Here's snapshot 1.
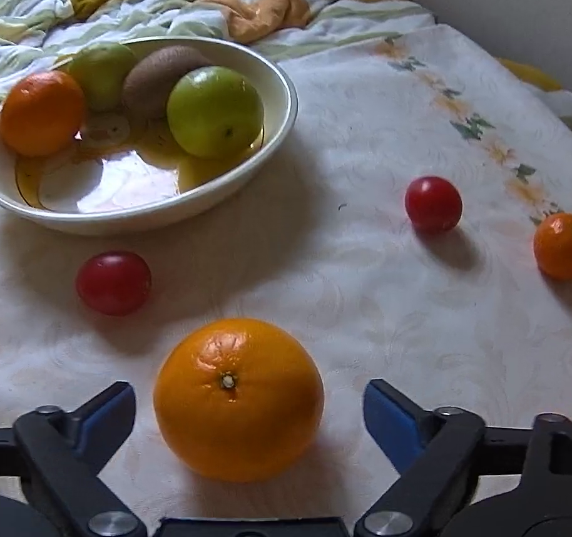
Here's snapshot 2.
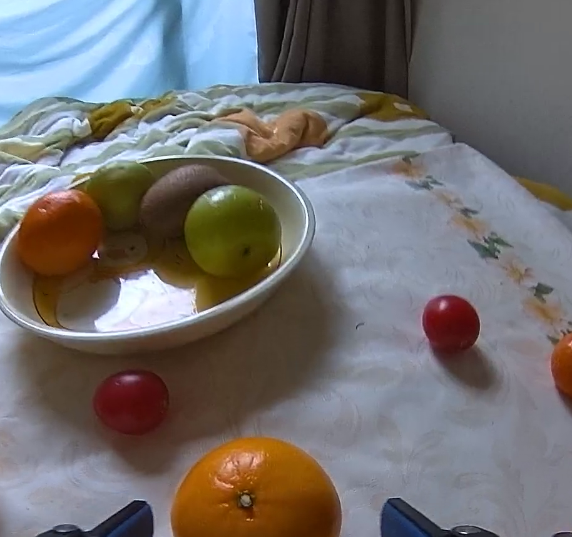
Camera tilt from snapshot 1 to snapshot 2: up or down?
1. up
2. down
1
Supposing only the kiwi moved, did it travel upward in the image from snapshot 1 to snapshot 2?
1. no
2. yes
1
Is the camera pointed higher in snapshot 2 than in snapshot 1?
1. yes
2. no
1
